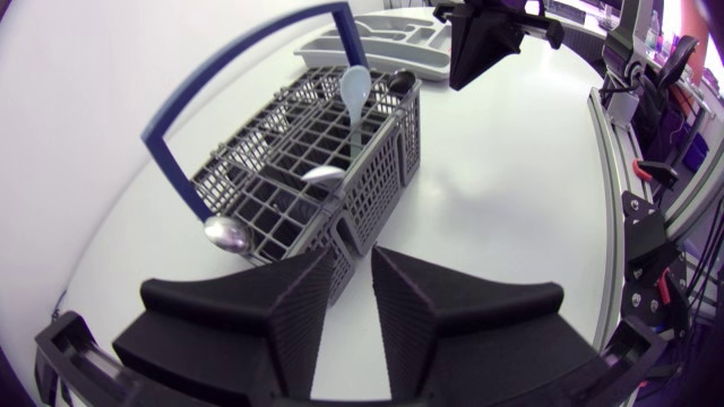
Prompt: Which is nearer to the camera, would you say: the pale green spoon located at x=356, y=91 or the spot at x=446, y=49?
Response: The pale green spoon located at x=356, y=91 sits closer.

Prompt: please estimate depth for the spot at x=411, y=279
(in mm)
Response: It's about 62 mm away.

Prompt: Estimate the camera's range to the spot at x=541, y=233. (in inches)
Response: About 8.9 in from the camera.

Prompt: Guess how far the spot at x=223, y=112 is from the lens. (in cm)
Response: Looks like 54.1 cm.

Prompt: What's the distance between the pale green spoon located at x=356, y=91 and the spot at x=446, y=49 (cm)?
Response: I'd say 44.9 cm.

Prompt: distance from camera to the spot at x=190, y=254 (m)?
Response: 0.304 m or so.

